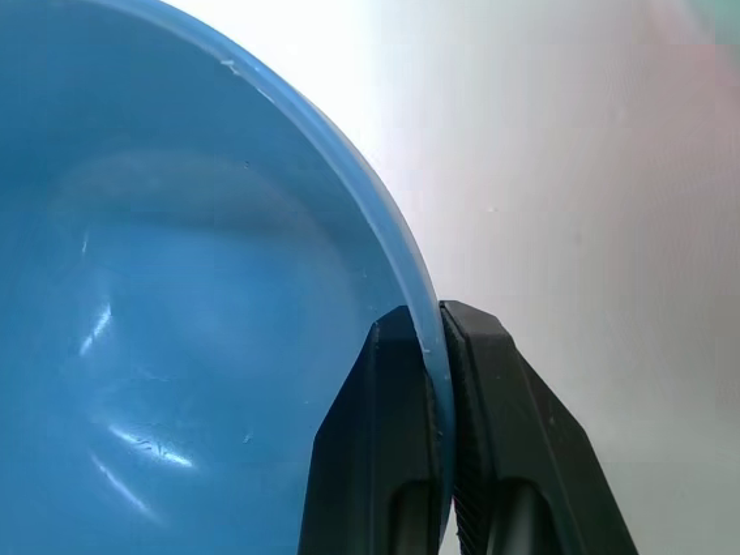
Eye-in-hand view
What's the depth of the spot at (201, 29) in this frame? Reply in plain English.

The camera sees the spot at (201, 29) at a depth of 6.5 centimeters.

What depth would a depth sensor at the camera report for the spot at (565, 173)? Reply in plain English.

Measured from the camera, the spot at (565, 173) is 16.9 centimeters away.

Please tell me the depth of the spot at (560, 298) as seen from the camera. Reply in plain English.

From the viewpoint of this photo, the spot at (560, 298) is 17.1 centimeters away.

If I'm looking through this camera, how far away is the spot at (360, 88)? Reply in plain English.

The z-distance from the camera to the spot at (360, 88) is 18.9 centimeters.

